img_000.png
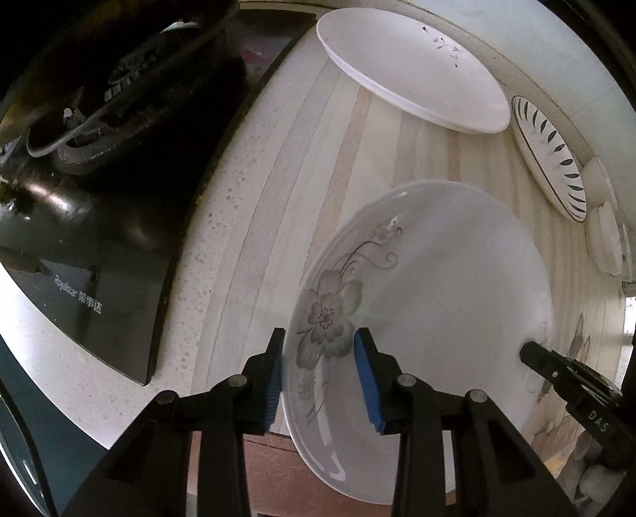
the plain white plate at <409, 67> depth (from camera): 20.5 cm
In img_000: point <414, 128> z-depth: 19.1 cm
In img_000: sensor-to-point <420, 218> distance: 12.4 cm
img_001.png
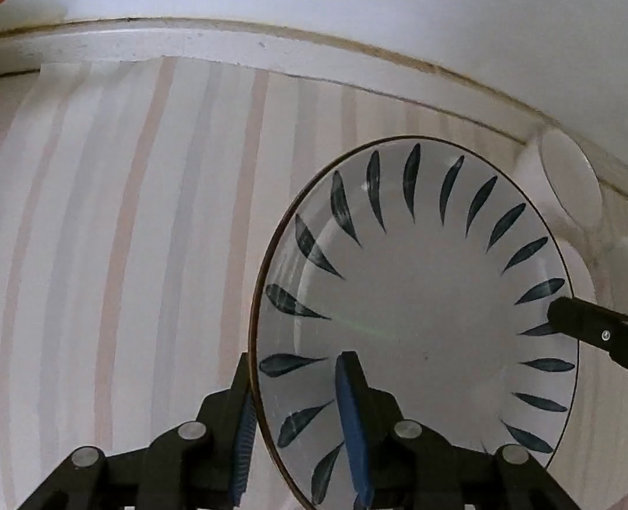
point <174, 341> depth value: 23.5 cm
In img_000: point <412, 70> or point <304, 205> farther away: Point <412, 70>
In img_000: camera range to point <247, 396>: 7.2 cm
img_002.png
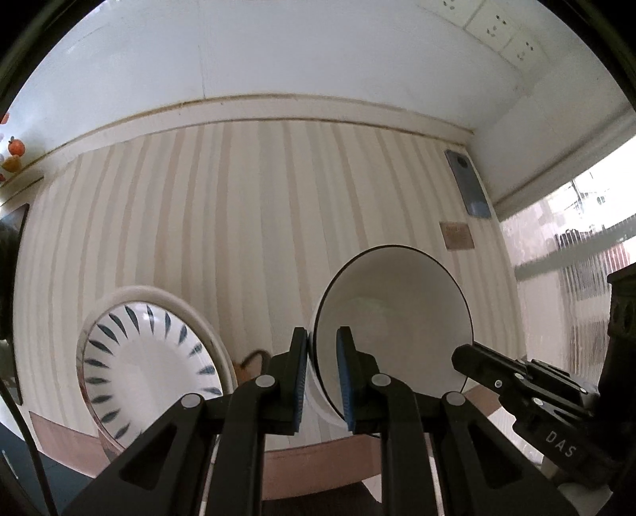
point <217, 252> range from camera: 27.7 cm
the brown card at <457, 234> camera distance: 37.7 cm
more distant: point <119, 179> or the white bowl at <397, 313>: Point <119, 179>
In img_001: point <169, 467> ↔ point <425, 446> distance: 5.4 cm
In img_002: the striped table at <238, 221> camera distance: 29.1 cm
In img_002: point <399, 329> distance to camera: 15.7 cm
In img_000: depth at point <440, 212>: 12.5 cm
